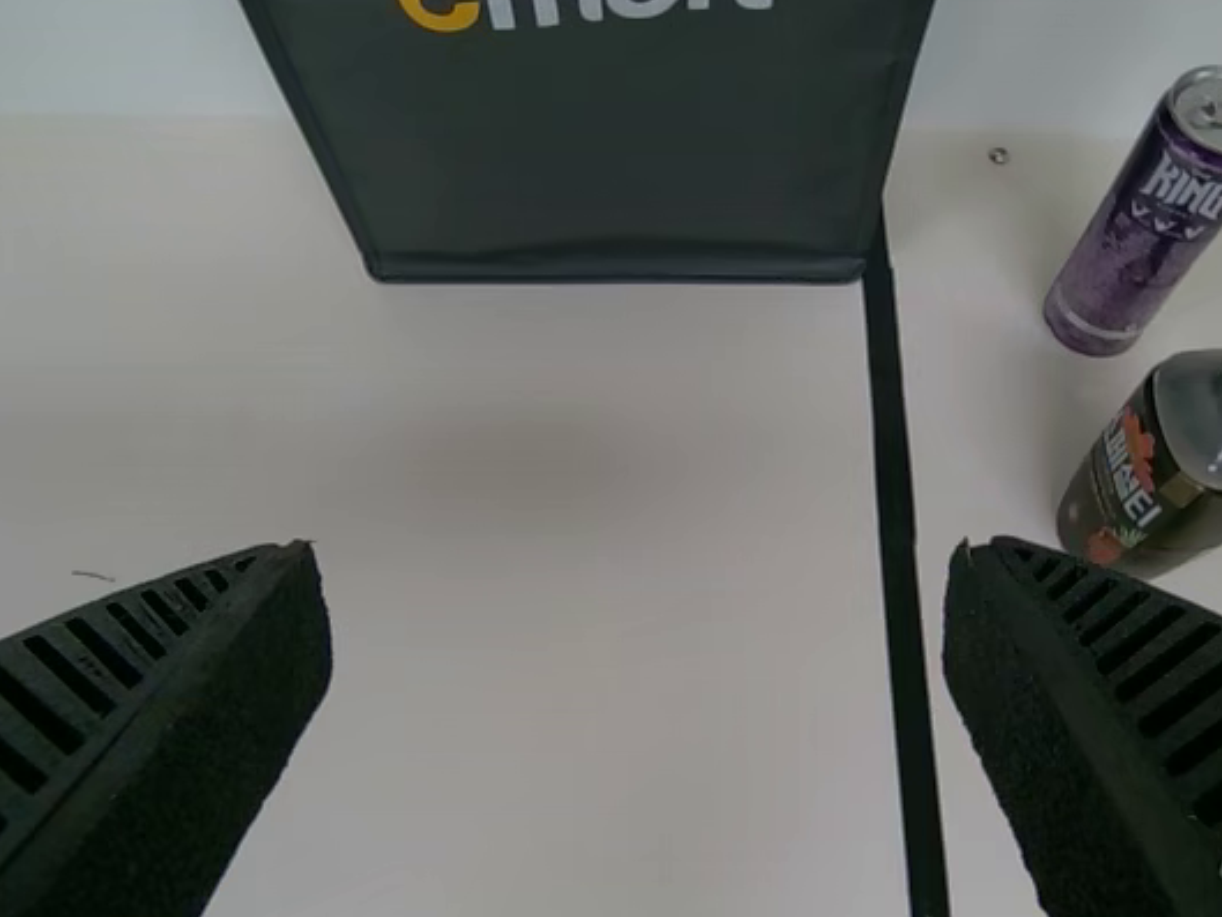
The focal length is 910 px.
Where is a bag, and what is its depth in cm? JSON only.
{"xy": [629, 162], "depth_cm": 44.7}
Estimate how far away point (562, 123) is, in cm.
42.0
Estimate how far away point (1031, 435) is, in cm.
49.7
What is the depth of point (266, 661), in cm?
9.8
